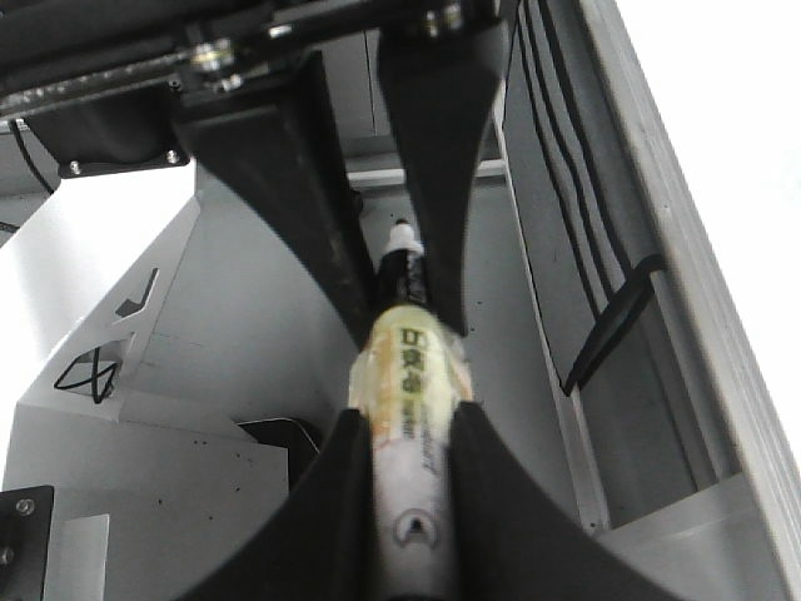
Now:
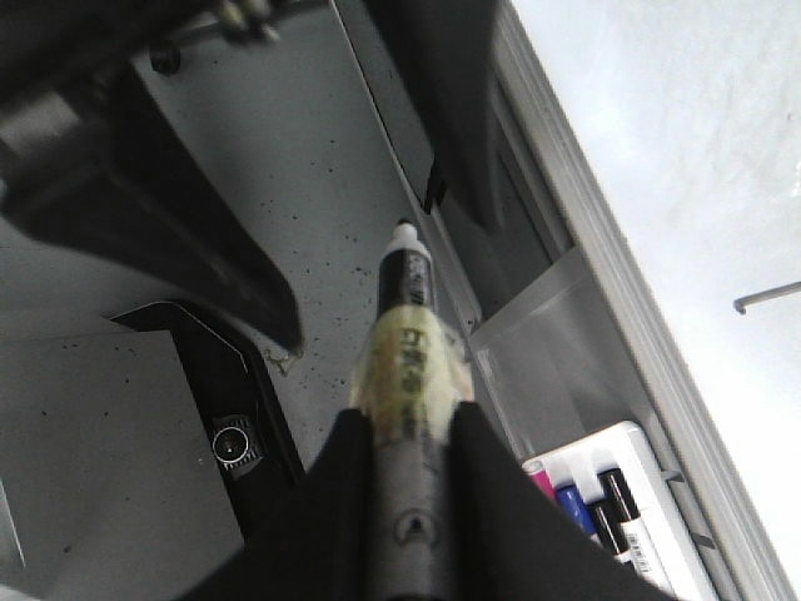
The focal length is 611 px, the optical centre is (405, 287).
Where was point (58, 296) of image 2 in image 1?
[201, 391]
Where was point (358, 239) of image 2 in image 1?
[485, 403]
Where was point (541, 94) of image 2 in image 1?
[720, 308]
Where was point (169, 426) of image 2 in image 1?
hidden
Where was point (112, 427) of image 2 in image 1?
[210, 533]
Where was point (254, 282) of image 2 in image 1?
moved
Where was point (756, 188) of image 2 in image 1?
out of view
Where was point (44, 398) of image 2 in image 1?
[163, 487]
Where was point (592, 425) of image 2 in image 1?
out of view
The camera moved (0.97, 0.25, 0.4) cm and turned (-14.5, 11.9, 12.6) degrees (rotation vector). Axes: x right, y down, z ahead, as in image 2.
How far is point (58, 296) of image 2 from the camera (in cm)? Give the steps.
Same point in image 1: (201, 391)
Lens distortion: small
Corrected for the turn = (201, 391) rotated by (14.5, -11.9, -12.6) degrees = (67, 298)
Shift in x = 67 - 58 = 9 px, too small to triangulate
Depth ≈ 109.7 cm
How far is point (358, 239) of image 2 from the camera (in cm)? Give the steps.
Same point in image 1: (485, 403)
Lens distortion: small
Corrected for the turn = (485, 403) rotated by (14.5, -11.9, -12.6) degrees = (364, 241)
Shift in x = 364 - 358 = 6 px, too small to triangulate
Depth ≈ 113.8 cm
